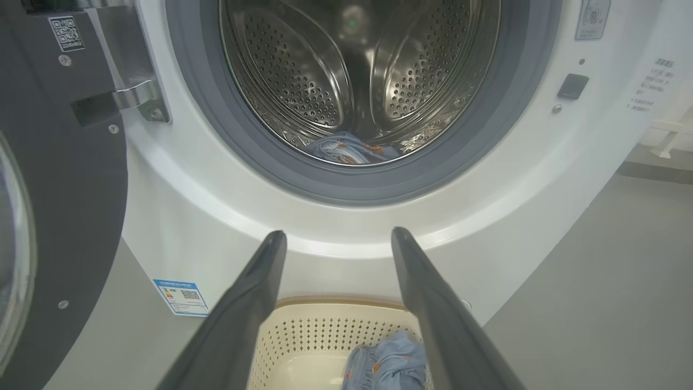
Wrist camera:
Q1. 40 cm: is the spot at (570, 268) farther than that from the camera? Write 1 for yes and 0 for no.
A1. 1

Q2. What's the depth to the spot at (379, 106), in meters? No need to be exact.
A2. 0.55 m

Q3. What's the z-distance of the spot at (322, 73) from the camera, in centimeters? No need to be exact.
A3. 52 cm

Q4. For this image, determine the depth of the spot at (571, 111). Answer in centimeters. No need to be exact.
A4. 26 cm

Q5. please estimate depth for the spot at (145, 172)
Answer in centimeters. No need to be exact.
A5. 27 cm

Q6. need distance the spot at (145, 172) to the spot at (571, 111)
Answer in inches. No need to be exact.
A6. 17 in

